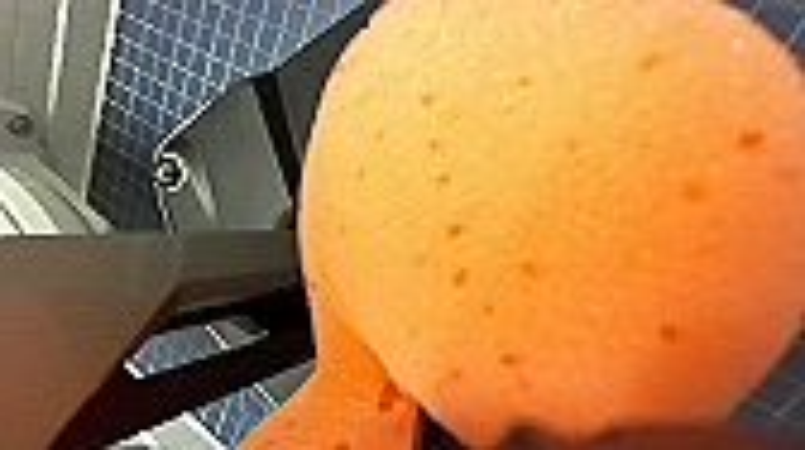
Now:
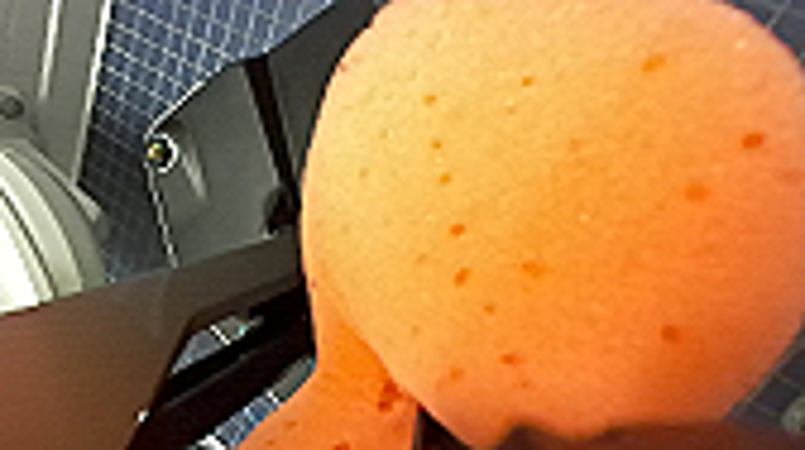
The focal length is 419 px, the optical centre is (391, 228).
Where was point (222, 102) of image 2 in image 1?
[232, 122]
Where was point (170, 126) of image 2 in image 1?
[179, 146]
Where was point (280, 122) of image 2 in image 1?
[290, 140]
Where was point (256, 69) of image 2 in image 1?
[265, 88]
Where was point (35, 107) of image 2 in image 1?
[44, 122]
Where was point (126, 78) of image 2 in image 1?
[136, 93]
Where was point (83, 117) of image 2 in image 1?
[92, 131]
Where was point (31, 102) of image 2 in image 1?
[40, 117]
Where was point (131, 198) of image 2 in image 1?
[142, 213]
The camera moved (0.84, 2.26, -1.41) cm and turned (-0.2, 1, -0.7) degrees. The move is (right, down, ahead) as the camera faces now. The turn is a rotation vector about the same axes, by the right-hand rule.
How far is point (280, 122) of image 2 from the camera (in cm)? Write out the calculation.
Match in image 1: (290, 140)
Lens distortion: small
With the camera's turn undone = (290, 140) rotated by (0.2, -1, 0.7) degrees = (283, 137)
Shift in y = 137 - 122 = 15 px
Pixels from centre = 137 - 228 = -91 px
Depth = (focal length × move down - pixels from centre × move ahead) / shift = (419 × 2.26 - (-91) × (-1.41)) / 15 = (946.94 - 128.31) / 15 = 818.63 / 15 = 54.6 cm
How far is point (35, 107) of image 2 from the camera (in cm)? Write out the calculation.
Match in image 1: (44, 122)
Lens distortion: small
With the camera's turn undone = (44, 122) rotated by (0.2, -1, 0.7) degrees = (33, 115)
Shift in y = 115 - 107 = 8 px, too small to triangulate
Depth ≈ 95.7 cm
